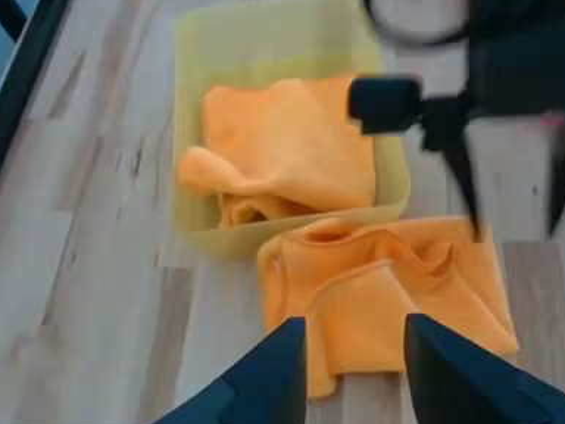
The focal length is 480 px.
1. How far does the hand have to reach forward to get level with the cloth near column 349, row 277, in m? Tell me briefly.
About 0.215 m.
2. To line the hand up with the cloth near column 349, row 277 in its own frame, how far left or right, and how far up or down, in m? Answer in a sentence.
It's 0.018 m to the right and 0.076 m down.
